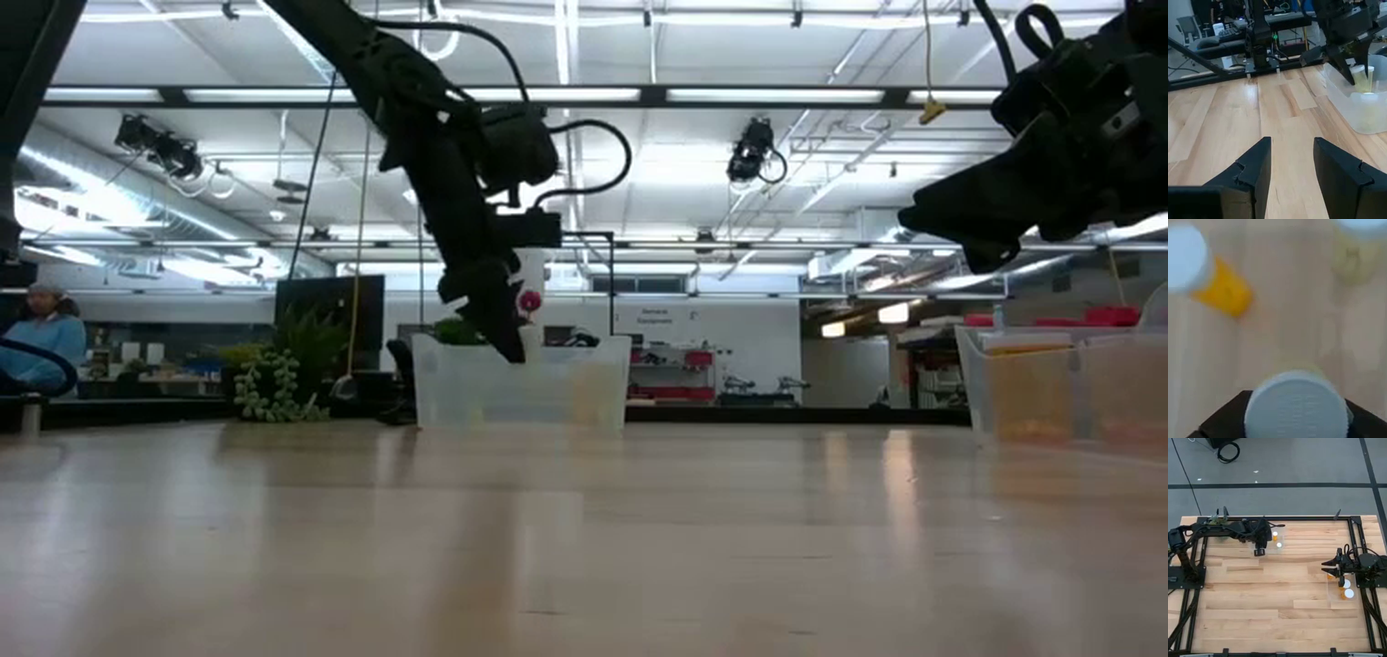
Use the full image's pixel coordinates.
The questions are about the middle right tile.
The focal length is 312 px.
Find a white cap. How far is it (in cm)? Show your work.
Position in the image: (1296, 423)
Endpoints: (1246, 409), (1346, 434)
Size in the image = sqrt((1346 - 1246)^2 + (434 - 409)^2) = 103 px
True size ≈ 2.6 cm
Depth = focal length * true size / size in the image = 312 * 2.6 / 103 = 7.9 cm
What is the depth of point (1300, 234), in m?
0.19
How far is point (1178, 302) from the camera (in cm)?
20.5
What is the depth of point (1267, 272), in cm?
19.1
